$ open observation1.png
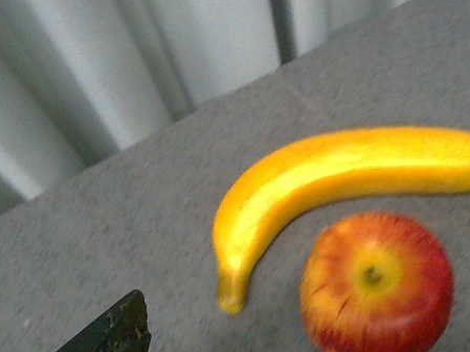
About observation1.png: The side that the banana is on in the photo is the right.
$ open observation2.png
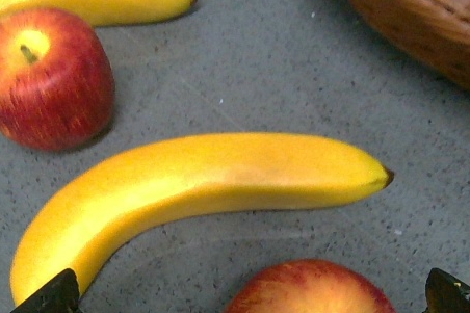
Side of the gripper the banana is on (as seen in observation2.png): left
